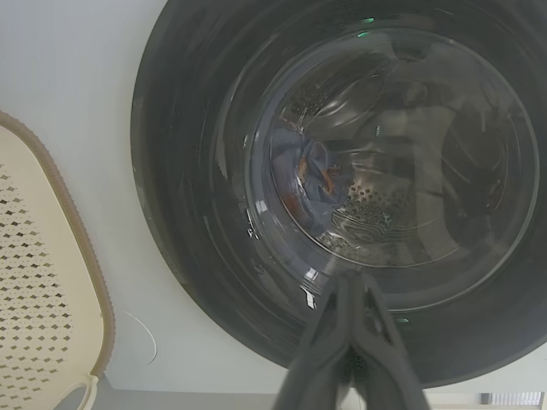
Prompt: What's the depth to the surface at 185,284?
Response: roughly 421mm

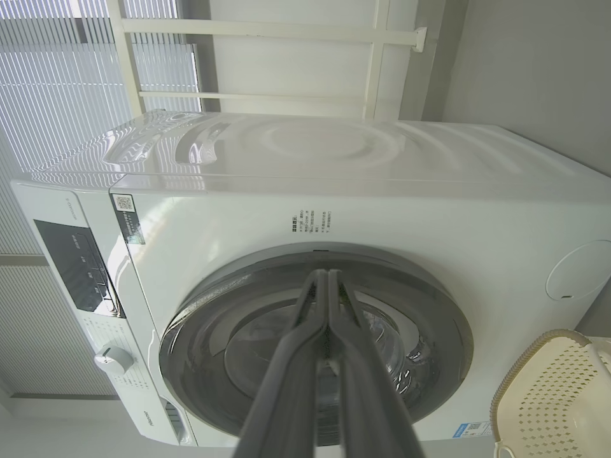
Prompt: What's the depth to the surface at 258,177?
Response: roughly 374mm

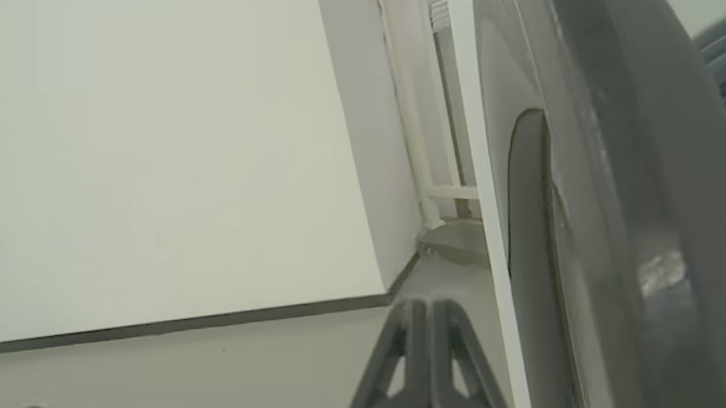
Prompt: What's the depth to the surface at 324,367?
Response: roughly 1442mm

